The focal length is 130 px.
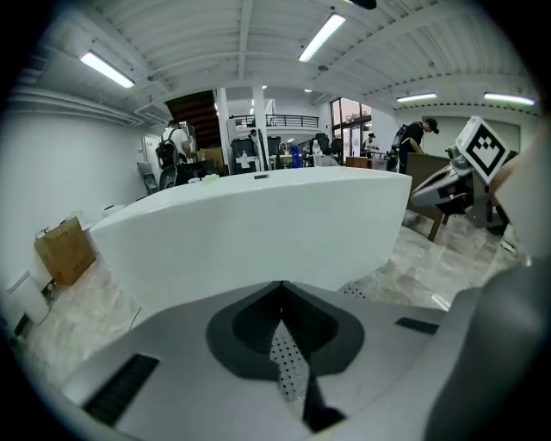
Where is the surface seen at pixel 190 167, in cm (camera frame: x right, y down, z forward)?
(-140.5, -84.0, 178.4)

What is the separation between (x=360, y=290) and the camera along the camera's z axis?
54.9cm

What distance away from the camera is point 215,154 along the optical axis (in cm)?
252.9

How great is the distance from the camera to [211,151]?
2.465m

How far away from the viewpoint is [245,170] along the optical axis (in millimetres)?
2335

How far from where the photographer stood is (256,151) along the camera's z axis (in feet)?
8.927

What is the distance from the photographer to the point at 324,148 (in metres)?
3.366

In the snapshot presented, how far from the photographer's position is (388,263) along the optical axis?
665mm

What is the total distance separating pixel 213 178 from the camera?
763 millimetres

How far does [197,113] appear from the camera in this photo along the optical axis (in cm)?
238.4
